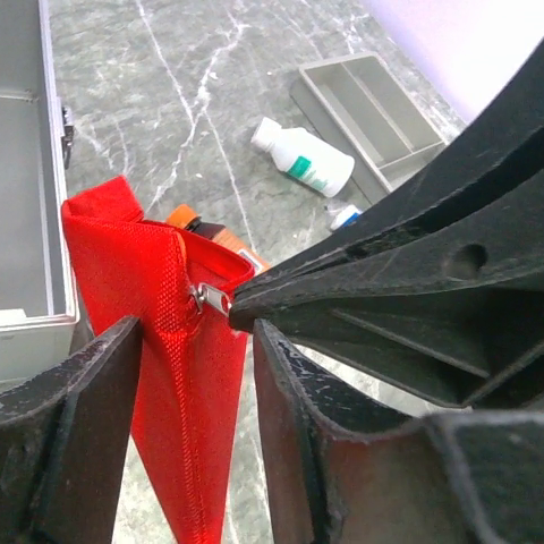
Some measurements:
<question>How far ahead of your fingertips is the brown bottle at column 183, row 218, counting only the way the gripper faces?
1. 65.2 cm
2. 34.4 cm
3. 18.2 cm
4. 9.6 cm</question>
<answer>3.</answer>
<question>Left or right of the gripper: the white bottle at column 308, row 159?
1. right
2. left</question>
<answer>1.</answer>
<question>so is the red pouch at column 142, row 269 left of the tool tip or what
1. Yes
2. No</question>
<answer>1.</answer>
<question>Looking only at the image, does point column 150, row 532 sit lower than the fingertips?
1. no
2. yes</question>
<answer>2.</answer>
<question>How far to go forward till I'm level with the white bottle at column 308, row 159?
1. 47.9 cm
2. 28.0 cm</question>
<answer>2.</answer>
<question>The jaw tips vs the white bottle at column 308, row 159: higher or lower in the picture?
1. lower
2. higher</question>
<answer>1.</answer>
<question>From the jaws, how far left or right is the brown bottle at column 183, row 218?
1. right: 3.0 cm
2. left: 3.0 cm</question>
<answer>2.</answer>
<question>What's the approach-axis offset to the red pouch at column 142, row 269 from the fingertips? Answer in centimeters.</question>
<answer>1.5 cm.</answer>
